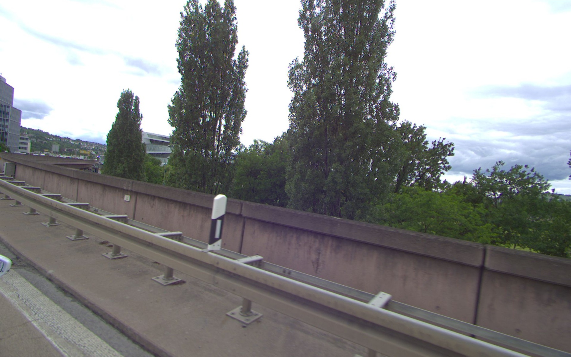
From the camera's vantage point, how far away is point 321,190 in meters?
14.7

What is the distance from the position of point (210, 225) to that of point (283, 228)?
4.78 feet

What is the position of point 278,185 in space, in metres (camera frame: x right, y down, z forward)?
(-0.71, -0.05, 25.43)

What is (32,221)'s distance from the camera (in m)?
6.21

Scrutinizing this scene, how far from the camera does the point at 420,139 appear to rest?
24.6 meters

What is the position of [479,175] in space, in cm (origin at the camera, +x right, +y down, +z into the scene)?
(1529, -84, 2333)

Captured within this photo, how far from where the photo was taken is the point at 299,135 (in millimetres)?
13849

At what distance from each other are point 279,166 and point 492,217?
16.4 m

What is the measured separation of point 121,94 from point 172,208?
57233 mm

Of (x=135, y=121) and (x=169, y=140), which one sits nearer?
(x=169, y=140)

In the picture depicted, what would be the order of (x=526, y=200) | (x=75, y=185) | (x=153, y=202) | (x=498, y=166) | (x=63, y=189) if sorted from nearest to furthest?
(x=153, y=202) → (x=75, y=185) → (x=63, y=189) → (x=526, y=200) → (x=498, y=166)

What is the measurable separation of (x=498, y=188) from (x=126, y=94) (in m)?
56.9

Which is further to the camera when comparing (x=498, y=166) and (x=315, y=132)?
(x=498, y=166)

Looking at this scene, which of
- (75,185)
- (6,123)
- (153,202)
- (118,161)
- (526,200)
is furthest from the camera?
(118,161)

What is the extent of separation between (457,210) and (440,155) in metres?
10.7

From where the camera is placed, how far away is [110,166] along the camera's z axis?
172 feet

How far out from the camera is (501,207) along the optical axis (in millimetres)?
23793

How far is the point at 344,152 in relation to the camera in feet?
43.0

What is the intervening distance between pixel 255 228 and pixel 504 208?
26569 mm

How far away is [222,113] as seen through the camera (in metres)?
21.3

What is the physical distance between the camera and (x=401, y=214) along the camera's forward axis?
17653mm

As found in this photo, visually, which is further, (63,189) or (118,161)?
(118,161)

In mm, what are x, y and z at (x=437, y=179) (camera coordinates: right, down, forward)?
(13427, -600, 26172)
